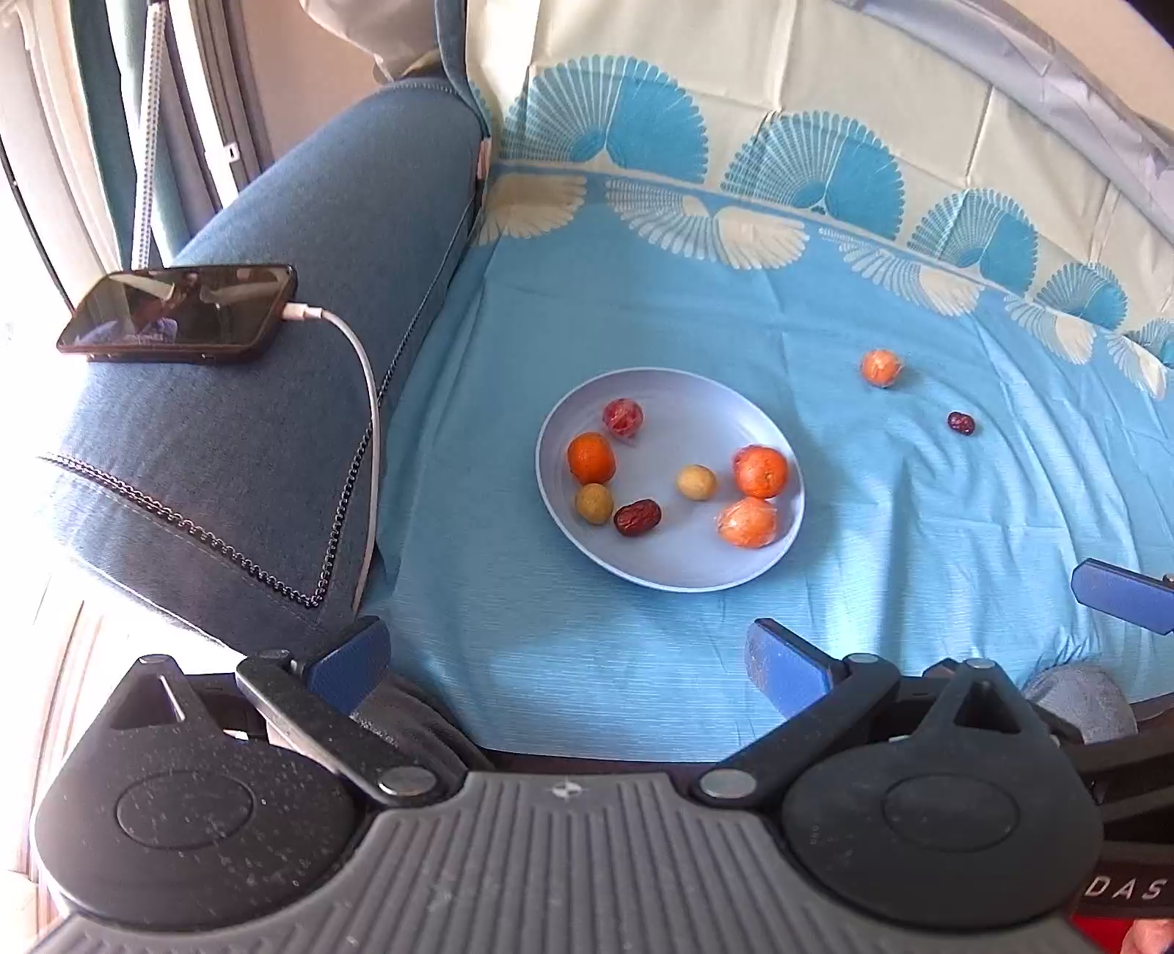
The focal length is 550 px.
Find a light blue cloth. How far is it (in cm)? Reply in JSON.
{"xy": [881, 529], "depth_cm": 36.9}
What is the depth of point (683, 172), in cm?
59.8
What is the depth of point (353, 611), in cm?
29.7
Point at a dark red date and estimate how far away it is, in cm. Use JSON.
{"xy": [637, 518], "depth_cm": 35.4}
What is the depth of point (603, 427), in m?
0.408
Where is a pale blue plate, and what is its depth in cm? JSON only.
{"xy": [665, 562], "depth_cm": 35.2}
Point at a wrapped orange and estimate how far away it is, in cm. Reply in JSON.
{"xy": [747, 523], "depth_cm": 34.7}
